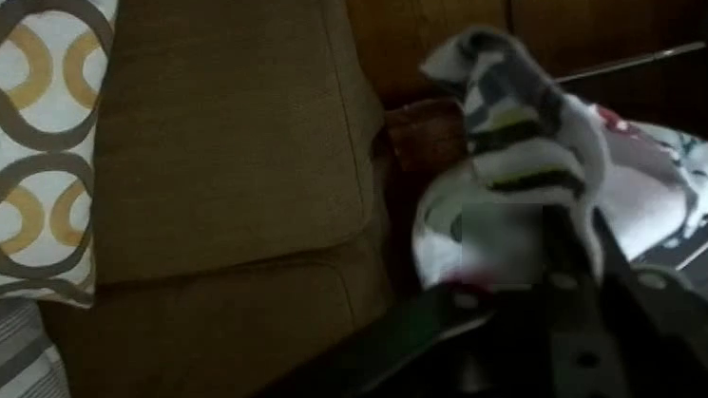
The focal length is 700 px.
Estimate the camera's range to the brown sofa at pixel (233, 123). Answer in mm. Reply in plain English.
The brown sofa at pixel (233, 123) appears at a camera distance of 848 millimeters.
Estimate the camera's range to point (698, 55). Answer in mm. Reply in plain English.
Point (698, 55) appears at a camera distance of 1185 millimeters.
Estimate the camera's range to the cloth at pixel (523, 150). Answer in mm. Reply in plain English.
The cloth at pixel (523, 150) appears at a camera distance of 161 millimeters.
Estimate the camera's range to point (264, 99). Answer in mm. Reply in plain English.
Point (264, 99) appears at a camera distance of 837 millimeters.
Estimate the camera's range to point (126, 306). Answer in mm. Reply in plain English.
Point (126, 306) appears at a camera distance of 975 millimeters.
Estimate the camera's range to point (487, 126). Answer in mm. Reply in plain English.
Point (487, 126) appears at a camera distance of 167 millimeters.
